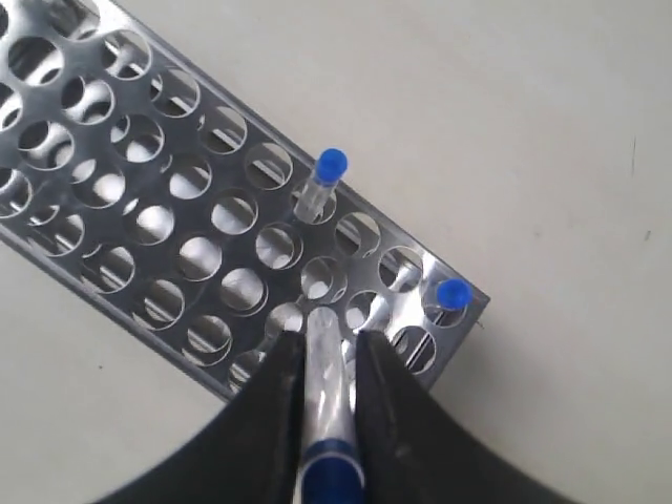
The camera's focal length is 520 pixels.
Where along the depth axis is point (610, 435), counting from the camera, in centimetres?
It's about 35.0 centimetres away.

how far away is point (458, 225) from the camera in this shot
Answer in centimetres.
About 34.4 centimetres from the camera.

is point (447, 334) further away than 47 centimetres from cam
No.

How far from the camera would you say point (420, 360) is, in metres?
I'd say 0.242 metres.

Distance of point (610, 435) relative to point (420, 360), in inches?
7.7 inches

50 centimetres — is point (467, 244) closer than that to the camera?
Yes.

